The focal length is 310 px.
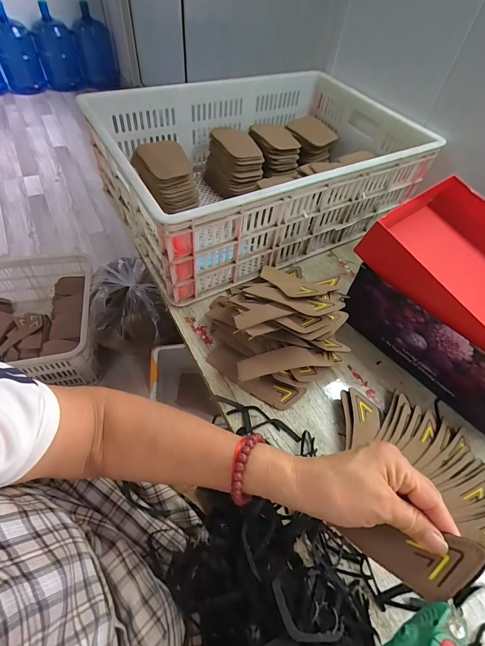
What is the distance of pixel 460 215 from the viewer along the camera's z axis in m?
0.577

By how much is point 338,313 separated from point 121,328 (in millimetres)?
700

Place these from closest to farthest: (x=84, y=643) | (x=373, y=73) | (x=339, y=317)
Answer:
(x=84, y=643), (x=339, y=317), (x=373, y=73)

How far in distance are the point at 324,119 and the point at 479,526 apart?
37.67 inches

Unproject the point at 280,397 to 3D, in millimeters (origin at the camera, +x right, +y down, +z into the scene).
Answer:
(57, 110, 468)

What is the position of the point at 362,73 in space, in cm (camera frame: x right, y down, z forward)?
(33.9, -70.5, 88.7)

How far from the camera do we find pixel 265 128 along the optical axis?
858 mm

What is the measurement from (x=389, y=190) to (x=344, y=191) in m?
0.150

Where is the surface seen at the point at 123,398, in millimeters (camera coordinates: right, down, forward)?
(-114, 72, 302)

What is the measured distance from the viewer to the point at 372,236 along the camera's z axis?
460mm

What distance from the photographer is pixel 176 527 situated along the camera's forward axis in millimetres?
378

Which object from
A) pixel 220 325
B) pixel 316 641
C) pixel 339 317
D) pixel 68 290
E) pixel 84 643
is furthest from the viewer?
pixel 68 290

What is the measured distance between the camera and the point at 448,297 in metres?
0.489

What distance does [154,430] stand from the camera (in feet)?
0.907

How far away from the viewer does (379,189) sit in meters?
0.642

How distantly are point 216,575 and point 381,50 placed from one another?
1.194 m

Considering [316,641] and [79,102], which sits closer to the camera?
[316,641]

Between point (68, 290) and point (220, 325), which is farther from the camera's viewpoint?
point (68, 290)

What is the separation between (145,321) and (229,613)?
75.8cm

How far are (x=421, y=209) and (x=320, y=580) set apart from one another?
607 millimetres

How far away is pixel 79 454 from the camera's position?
27.5 centimetres

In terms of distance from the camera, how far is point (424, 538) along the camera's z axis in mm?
230

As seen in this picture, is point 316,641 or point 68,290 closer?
point 316,641
